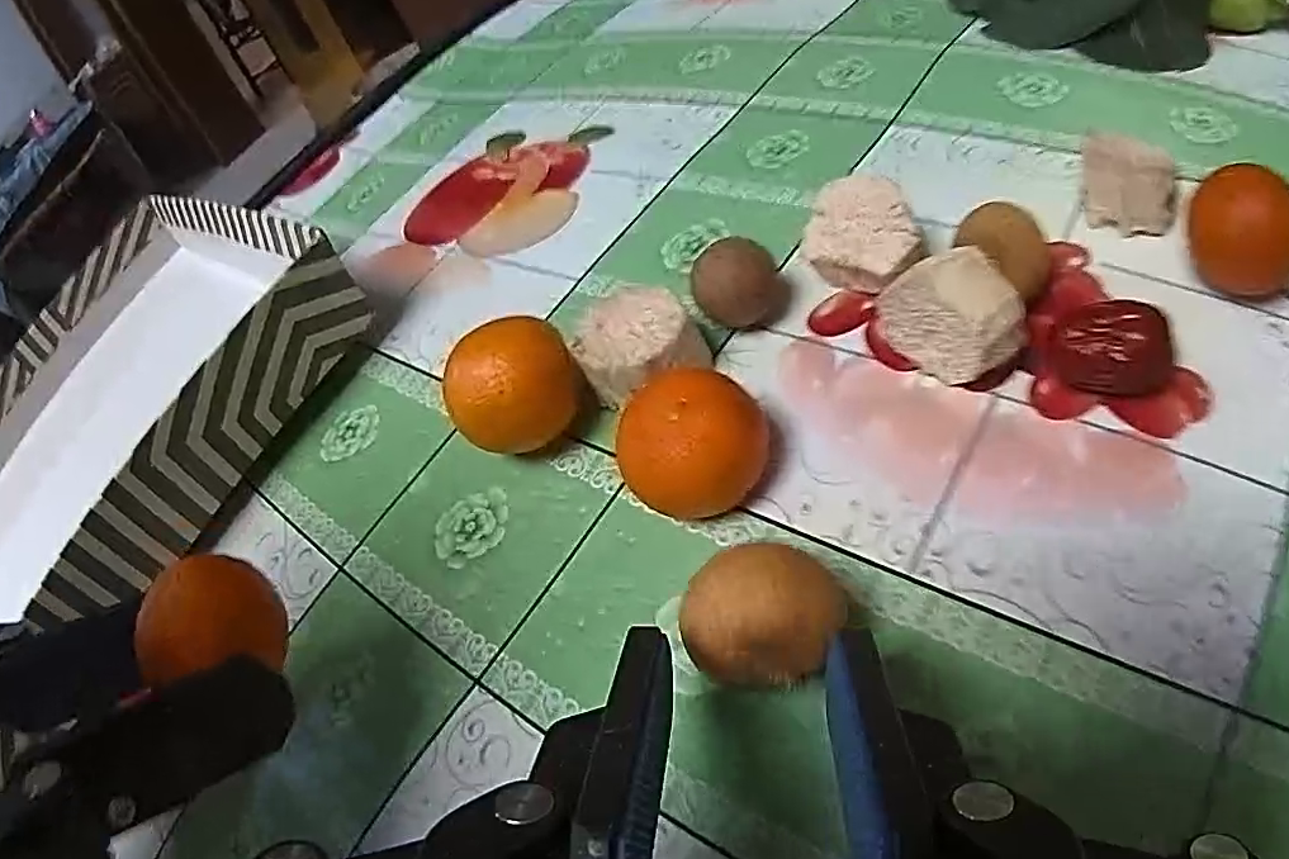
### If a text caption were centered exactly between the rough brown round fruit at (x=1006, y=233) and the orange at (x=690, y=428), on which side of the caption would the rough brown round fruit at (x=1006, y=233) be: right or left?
right

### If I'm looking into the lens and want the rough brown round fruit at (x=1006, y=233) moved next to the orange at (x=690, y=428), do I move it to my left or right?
right

